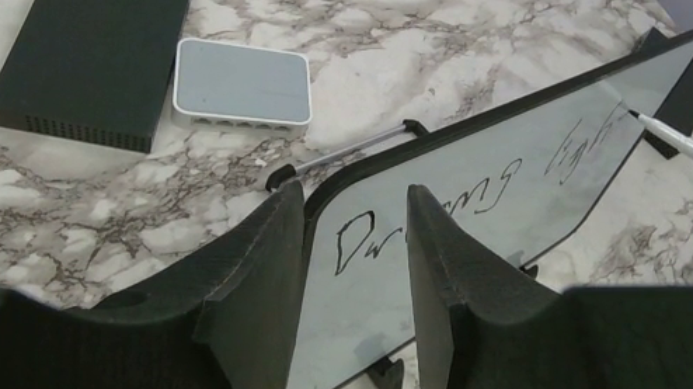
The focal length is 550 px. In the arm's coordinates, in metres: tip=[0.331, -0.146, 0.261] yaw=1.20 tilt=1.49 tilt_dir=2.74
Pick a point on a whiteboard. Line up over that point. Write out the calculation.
Whiteboard: pixel (519, 173)
Spot straight below the gripper: (223, 371)
Offset right in the image ≈ 0.117 m
Offset up in the image ≈ 0.074 m
Image right, in the arm's axes = (cos(yaw), sin(yaw)) = (cos(1.20), sin(1.20)) = (0.362, 0.932)
Image up, in the arm's axes = (-sin(yaw), cos(yaw)) = (-0.932, 0.362)
Move = offset right · image right + offset up · image up = 0.117 · (0.362, 0.932) + 0.074 · (-0.932, 0.362) = (-0.027, 0.136) m
Goal = tip + move = (0.331, -0.146) + (-0.027, 0.136) = (0.304, -0.010) m
Length of the move = √((-0.027)² + 0.136²) = 0.139 m
Lined up to begin with (within 0.02 m)? 0.139 ≥ 0.02, so no
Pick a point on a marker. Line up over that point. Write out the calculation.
Marker: pixel (662, 131)
Spot straight below the gripper: (223, 371)
Offset right in the image ≈ 0.216 m
Offset up in the image ≈ 0.115 m
Image right, in the arm's axes = (cos(yaw), sin(yaw)) = (cos(1.20), sin(1.20)) = (0.362, 0.932)
Image up, in the arm's axes = (-sin(yaw), cos(yaw)) = (-0.932, 0.362)
Move = offset right · image right + offset up · image up = 0.216 · (0.362, 0.932) + 0.115 · (-0.932, 0.362) = (-0.029, 0.243) m
Goal = tip + move = (0.331, -0.146) + (-0.029, 0.243) = (0.302, 0.097) m
Length of the move = √((-0.029)² + 0.243²) = 0.245 m
Lined up to begin with (within 0.02 m)? 0.245 ≥ 0.02, so no
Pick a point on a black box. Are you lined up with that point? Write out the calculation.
Black box: pixel (86, 72)
Spot straight below the gripper: (223, 371)
Offset right in the image ≈ -0.123 m
Offset up in the image ≈ 0.174 m
Image right, in the arm's axes = (cos(yaw), sin(yaw)) = (cos(1.20), sin(1.20)) = (0.362, 0.932)
Image up, in the arm's axes = (-sin(yaw), cos(yaw)) = (-0.932, 0.362)
Move = offset right · image right + offset up · image up = -0.123 · (0.362, 0.932) + 0.174 · (-0.932, 0.362) = (-0.207, -0.052) m
Goal = tip + move = (0.331, -0.146) + (-0.207, -0.052) = (0.124, -0.198) m
Length of the move = √((-0.207)² + (-0.052)²) = 0.213 m
Lined up (within 0.02 m)? 0.213 ≥ 0.02, so no
